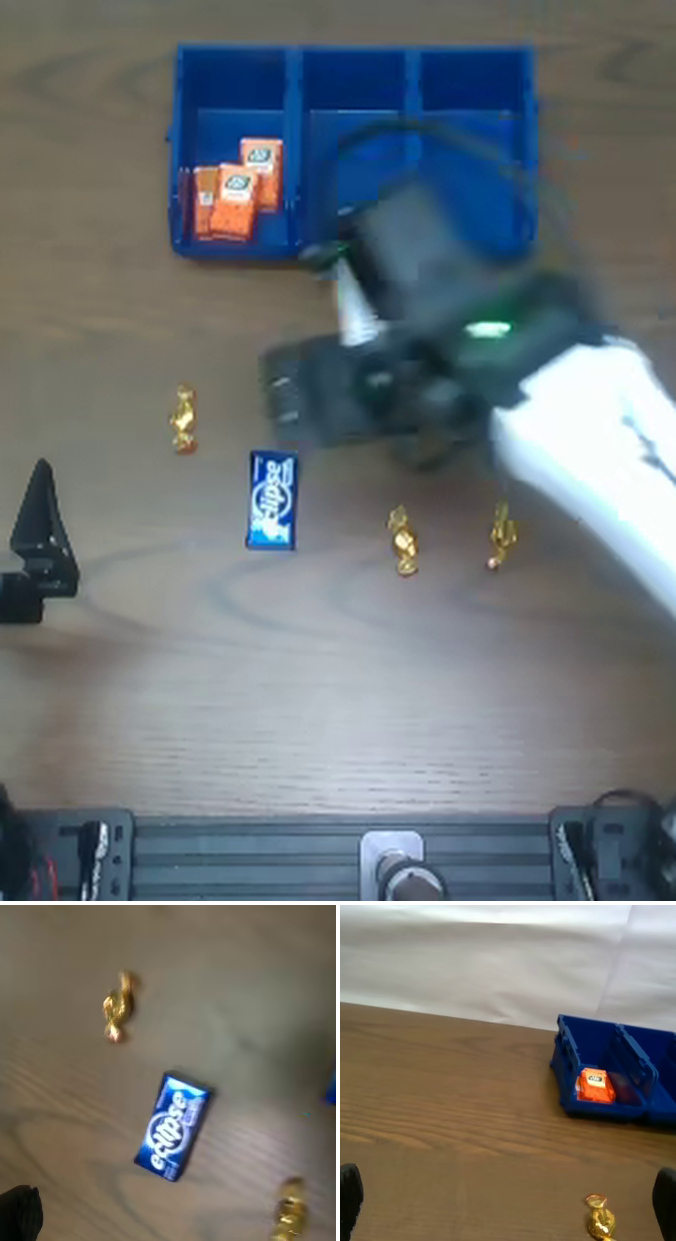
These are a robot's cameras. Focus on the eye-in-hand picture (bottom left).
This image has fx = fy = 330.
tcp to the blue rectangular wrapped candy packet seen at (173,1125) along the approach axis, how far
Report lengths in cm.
The blue rectangular wrapped candy packet seen at (173,1125) is 15.3 cm ahead.
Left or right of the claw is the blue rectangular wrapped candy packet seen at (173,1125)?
From what I can see, left.
